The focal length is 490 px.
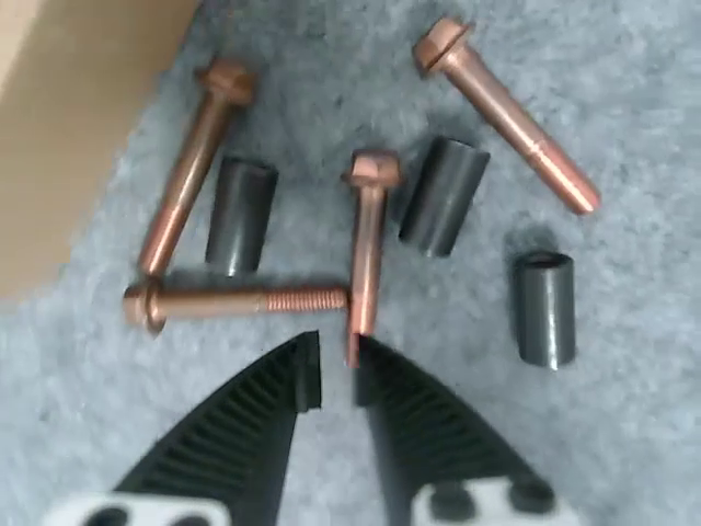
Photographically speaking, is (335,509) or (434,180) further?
(335,509)

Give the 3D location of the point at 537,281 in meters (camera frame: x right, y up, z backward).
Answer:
(0.058, -0.006, -0.153)

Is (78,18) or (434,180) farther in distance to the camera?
(434,180)

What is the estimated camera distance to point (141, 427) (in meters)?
0.195

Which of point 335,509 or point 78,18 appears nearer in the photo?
point 78,18

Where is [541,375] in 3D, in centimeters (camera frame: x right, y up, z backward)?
(6.9, -4.0, -17.8)

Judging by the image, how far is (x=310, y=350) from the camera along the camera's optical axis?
0.380 feet

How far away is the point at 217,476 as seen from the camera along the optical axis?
78mm

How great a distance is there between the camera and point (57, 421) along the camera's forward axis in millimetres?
197

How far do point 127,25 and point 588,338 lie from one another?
0.169 metres

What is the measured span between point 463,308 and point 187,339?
10.1 centimetres

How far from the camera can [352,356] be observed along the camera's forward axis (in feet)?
0.578

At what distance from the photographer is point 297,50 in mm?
155

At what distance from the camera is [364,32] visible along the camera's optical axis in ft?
0.499

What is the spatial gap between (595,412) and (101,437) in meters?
0.189

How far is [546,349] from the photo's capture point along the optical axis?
15.8 cm

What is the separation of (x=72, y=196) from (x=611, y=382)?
189 mm

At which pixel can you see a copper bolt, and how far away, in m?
(366, 248), 0.159 m
